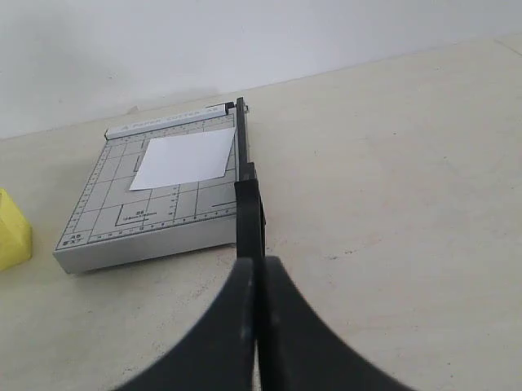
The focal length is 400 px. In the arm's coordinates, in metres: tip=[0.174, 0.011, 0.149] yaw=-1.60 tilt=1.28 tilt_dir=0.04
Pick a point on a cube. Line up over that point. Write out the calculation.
Cube: at (12, 232)
Where the gripper would land: below the picture
Offset right in the picture: about -0.278 m
Offset up in the picture: about 0.214 m
Picture right, in the arm's axes = (cos(yaw), sin(yaw)) = (cos(-1.60), sin(-1.60)) = (-0.029, -1.000)
Picture up, in the arm's axes = (-sin(yaw), cos(yaw)) = (1.000, -0.029)
Move = offset right * picture right + offset up * picture up = -0.278 * (-0.029, -1.000) + 0.214 * (1.000, -0.029) = (0.222, 0.272) m
New position = tip + move = (0.174, 0.011) + (0.222, 0.272) = (0.396, 0.283) m
Length of the move = sqrt(0.222^2 + 0.272^2) = 0.351 m
Already lined up (within 0.02 m)? 0.351 >= 0.02, so no
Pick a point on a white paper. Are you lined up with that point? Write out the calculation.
White paper: at (186, 157)
Where the gripper would land: below the picture
Offset right in the picture: about -0.110 m
Offset up in the picture: about 0.295 m
Picture right, in the arm's axes = (cos(yaw), sin(yaw)) = (cos(-1.60), sin(-1.60)) = (-0.029, -1.000)
Picture up, in the arm's axes = (-sin(yaw), cos(yaw)) = (1.000, -0.029)
Move = offset right * picture right + offset up * picture up = -0.110 * (-0.029, -1.000) + 0.295 * (1.000, -0.029) = (0.298, 0.101) m
New position = tip + move = (0.174, 0.011) + (0.298, 0.101) = (0.472, 0.112) m
Length of the move = sqrt(0.298^2 + 0.101^2) = 0.315 m
Lined up (within 0.02 m)? 0.315 >= 0.02, so no
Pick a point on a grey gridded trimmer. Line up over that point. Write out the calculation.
Grey gridded trimmer: at (148, 221)
Where the gripper would land: below the picture
Offset right in the picture: about -0.132 m
Offset up in the picture: about 0.196 m
Picture right, in the arm's axes = (cos(yaw), sin(yaw)) = (cos(-1.60), sin(-1.60)) = (-0.029, -1.000)
Picture up, in the arm's axes = (-sin(yaw), cos(yaw)) = (1.000, -0.029)
Move = offset right * picture right + offset up * picture up = -0.132 * (-0.029, -1.000) + 0.196 * (1.000, -0.029) = (0.200, 0.126) m
New position = tip + move = (0.174, 0.011) + (0.200, 0.126) = (0.374, 0.137) m
Length of the move = sqrt(0.200^2 + 0.126^2) = 0.236 m
Already lined up (within 0.02 m)? 0.236 >= 0.02, so no
